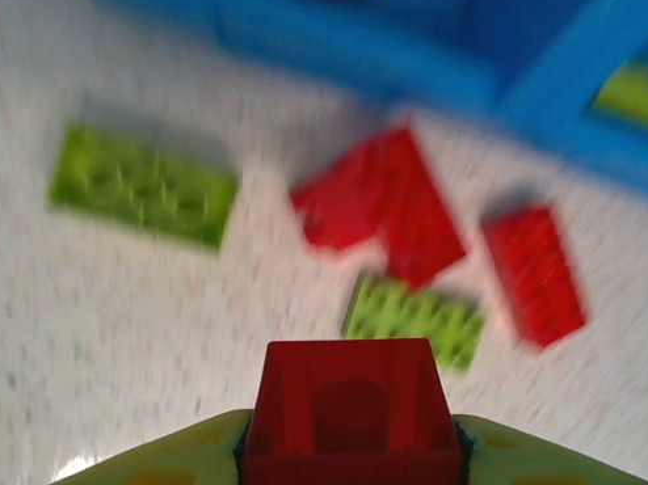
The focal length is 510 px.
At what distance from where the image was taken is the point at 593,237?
0.835 ft

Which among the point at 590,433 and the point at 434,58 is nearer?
the point at 434,58

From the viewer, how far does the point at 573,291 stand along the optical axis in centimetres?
23.2

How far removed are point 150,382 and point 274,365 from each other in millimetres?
140

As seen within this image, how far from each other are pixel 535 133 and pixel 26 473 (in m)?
0.241

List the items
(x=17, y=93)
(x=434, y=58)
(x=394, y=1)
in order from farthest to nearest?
(x=394, y=1) → (x=17, y=93) → (x=434, y=58)

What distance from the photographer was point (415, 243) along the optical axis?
0.698 ft

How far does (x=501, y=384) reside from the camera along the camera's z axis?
0.820 ft

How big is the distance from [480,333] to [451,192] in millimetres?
67

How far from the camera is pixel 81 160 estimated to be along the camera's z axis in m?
0.187

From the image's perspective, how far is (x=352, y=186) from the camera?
19.6 centimetres

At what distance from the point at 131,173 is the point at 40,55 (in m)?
0.060

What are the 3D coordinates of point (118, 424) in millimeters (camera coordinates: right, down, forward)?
(-86, 76, 215)

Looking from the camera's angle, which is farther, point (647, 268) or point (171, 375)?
point (647, 268)

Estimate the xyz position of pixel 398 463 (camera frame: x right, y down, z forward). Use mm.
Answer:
(10, 31, 71)

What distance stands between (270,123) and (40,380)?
14.1 cm

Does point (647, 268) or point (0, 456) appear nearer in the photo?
point (0, 456)

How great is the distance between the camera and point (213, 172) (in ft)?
0.640

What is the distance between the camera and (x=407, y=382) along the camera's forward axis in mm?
91

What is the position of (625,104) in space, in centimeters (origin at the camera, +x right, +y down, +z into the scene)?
(12.9, -5.9, 21.3)

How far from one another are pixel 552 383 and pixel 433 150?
0.445 ft

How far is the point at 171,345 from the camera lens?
0.217 metres

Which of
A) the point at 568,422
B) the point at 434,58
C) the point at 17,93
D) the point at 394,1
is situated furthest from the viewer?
the point at 568,422
